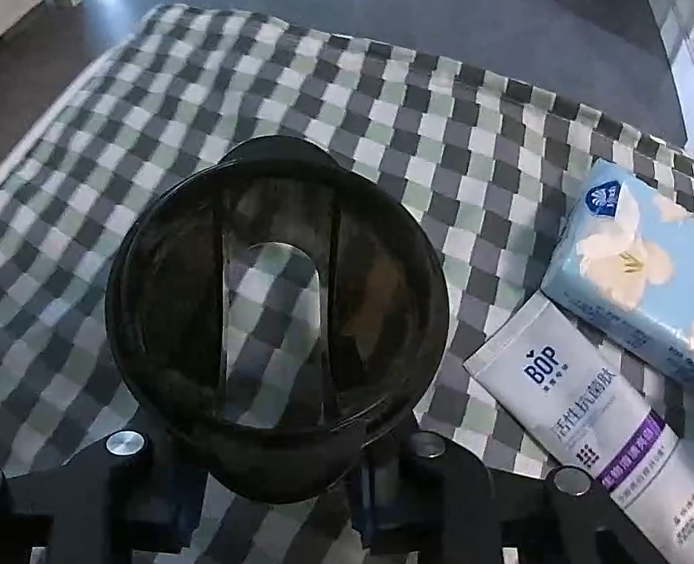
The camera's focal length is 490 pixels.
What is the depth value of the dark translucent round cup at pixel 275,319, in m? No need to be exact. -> I'd say 0.14 metres.
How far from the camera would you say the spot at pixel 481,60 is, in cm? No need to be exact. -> Looks like 99 centimetres.
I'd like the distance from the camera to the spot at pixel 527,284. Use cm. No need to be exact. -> About 15 centimetres.
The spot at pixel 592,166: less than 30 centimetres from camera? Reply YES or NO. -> YES
